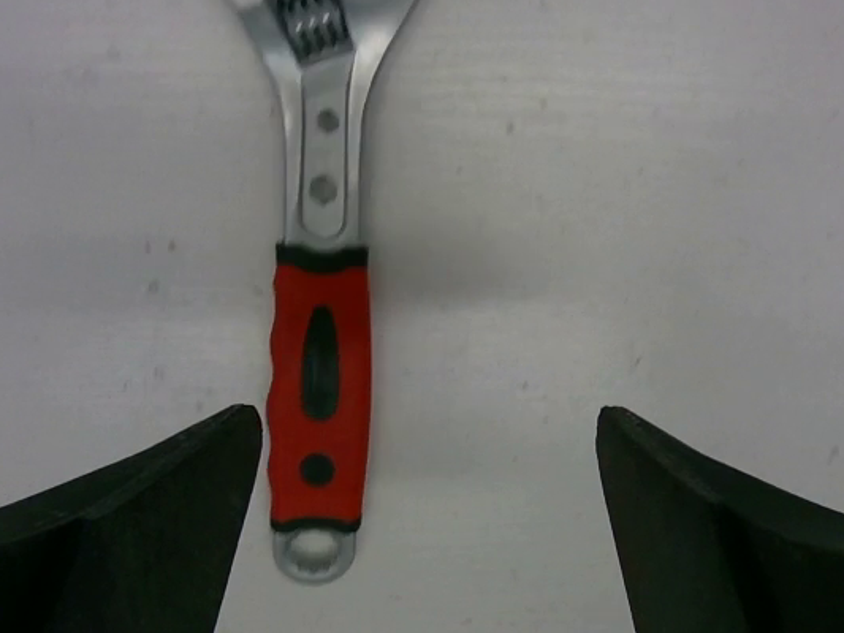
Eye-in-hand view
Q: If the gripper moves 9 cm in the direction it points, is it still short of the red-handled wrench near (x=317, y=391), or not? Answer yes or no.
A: no
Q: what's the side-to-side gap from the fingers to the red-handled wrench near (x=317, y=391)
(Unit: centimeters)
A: left by 3.9
